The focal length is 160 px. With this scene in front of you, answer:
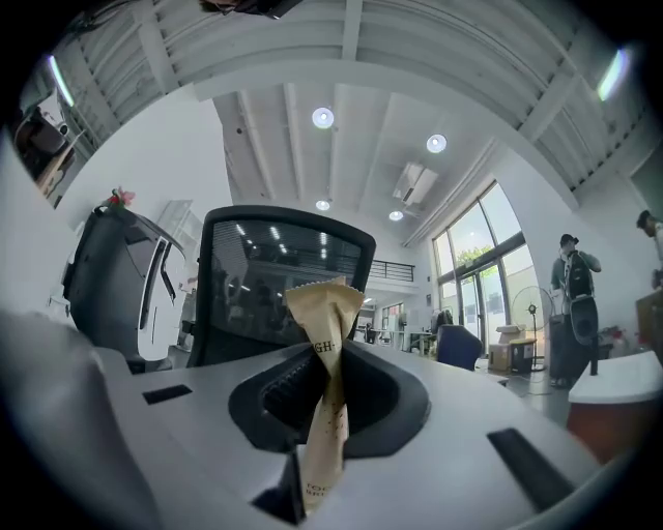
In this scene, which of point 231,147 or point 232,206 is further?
point 231,147

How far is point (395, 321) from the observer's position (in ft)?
19.241

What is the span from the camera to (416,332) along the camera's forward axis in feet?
15.526

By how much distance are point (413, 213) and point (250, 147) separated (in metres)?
6.595

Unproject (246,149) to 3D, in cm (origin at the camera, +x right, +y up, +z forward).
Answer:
(-310.6, 415.0, 449.6)

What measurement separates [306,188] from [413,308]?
6.795 metres

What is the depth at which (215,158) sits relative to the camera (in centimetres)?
223.9

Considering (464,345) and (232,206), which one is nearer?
(232,206)

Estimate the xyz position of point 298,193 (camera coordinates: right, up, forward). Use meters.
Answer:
(-1.401, 3.013, 6.215)

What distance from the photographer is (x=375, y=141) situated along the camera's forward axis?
4.015 m

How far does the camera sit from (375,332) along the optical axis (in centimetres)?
595.6

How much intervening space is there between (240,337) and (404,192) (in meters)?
5.623

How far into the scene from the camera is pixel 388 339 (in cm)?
560.4

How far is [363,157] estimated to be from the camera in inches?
182.39

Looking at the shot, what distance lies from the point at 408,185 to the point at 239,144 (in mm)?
5941

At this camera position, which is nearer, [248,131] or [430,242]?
[248,131]

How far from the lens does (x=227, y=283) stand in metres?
0.380

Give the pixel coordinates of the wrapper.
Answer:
(326,310)
